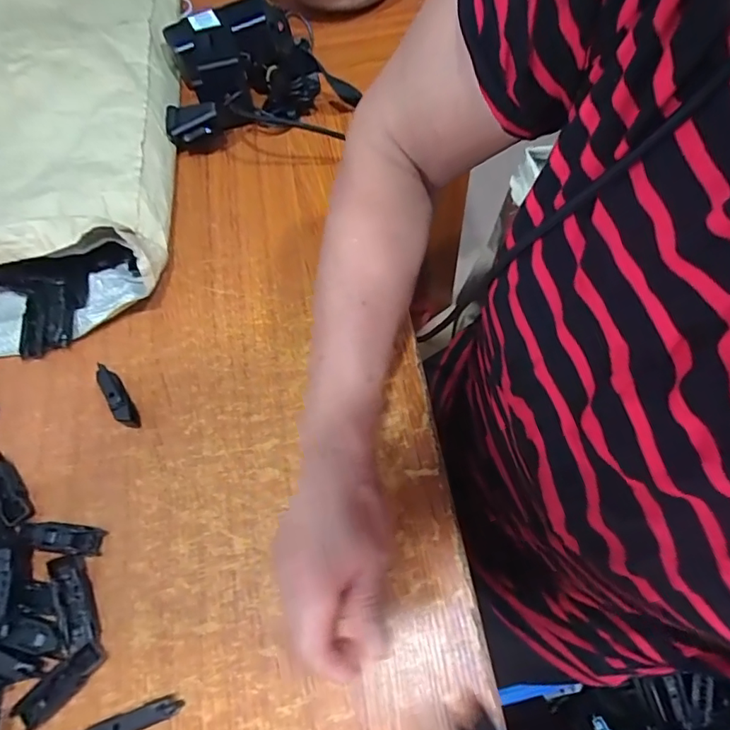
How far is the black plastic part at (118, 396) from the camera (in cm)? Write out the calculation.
Endpoints: (100, 363), (133, 428)
Real size: about 6.4 cm
Size in the image = sqrt((133 - 100)^2 + (428 - 363)^2) = 73 px
Focal length: about 500 px
Distance = focal length * real size / size in the image = 500 * 6.4 / 73 = 43.8 cm
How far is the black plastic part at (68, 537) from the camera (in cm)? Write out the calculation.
Endpoints: (18, 534), (103, 543)
Real size: about 6.8 cm
Size in the image = sqrt((103 - 18)^2 + (543 - 534)^2) = 85 px
Distance = focal length * real size / size in the image = 500 * 6.8 / 85 = 40.0 cm
